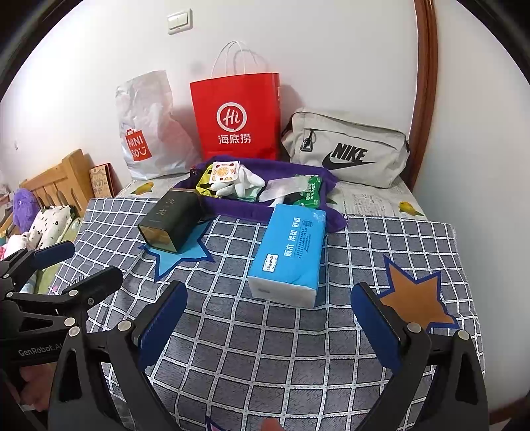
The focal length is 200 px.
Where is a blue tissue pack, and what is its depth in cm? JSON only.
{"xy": [286, 265], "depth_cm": 25.0}
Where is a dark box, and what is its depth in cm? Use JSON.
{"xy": [170, 222], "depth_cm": 31.6}
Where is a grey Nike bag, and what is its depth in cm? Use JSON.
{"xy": [357, 153], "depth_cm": 46.3}
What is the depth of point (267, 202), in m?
0.43
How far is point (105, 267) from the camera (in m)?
0.30
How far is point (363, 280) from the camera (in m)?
0.29
